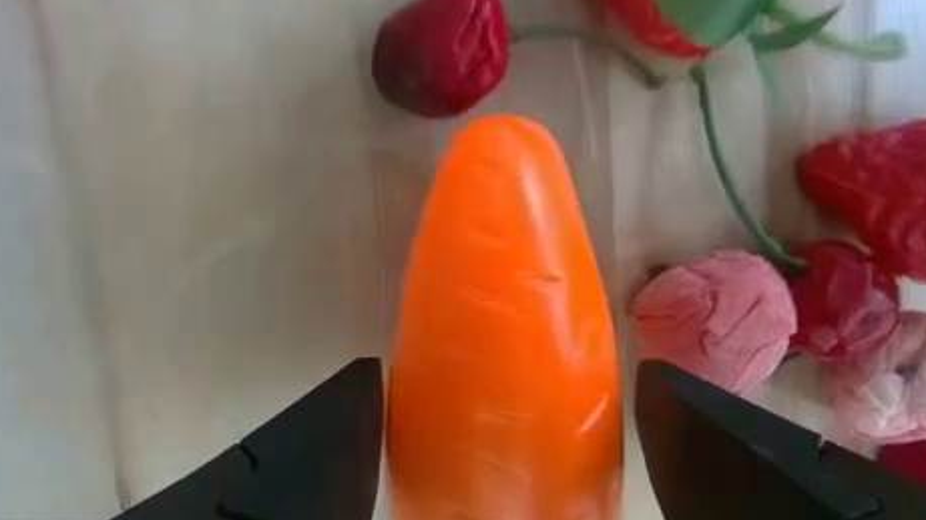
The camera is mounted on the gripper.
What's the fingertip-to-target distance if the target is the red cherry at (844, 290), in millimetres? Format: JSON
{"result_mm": 60}

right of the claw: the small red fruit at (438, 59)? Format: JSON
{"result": false}

